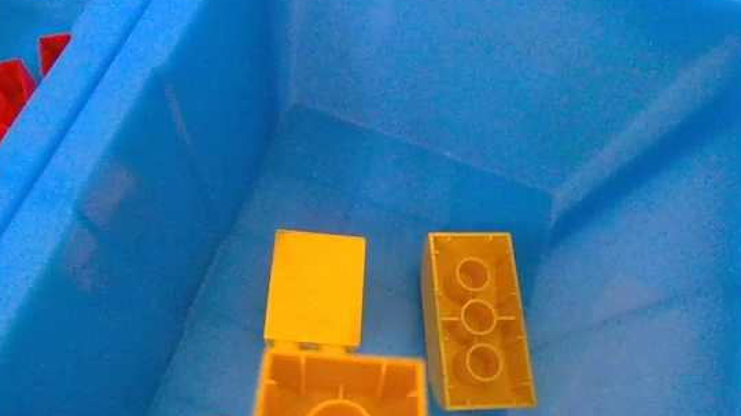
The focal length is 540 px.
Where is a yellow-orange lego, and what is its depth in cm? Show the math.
Pixel: (472, 305)
Edge pixels: (467, 234), (484, 406)
Apparent size = sqrt((484 - 467)**2 + (406 - 234)**2) = 173 px
Actual size ~ 6.2 cm
Depth = focal length * actual size / apparent size = 540 * 6.2 / 173 = 19.4 cm
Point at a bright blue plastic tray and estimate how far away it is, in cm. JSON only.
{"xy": [549, 78], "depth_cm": 17.4}
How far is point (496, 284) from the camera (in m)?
0.199
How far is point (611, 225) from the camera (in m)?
0.180
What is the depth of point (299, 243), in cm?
18.6
